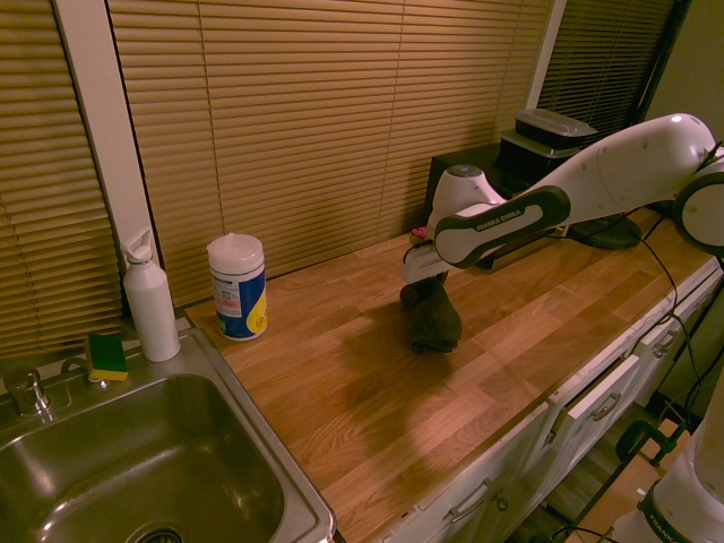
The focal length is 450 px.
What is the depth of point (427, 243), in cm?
93.8
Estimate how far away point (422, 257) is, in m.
0.94
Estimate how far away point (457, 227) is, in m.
0.77
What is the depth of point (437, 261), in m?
0.98
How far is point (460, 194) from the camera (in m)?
0.85
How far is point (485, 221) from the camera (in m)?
0.73
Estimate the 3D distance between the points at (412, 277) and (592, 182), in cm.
42.2
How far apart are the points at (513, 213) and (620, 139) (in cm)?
16.9
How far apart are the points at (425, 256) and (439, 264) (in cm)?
5.9
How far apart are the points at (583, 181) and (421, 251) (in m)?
0.37
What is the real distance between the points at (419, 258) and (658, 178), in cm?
45.3
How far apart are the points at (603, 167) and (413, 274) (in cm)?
43.3
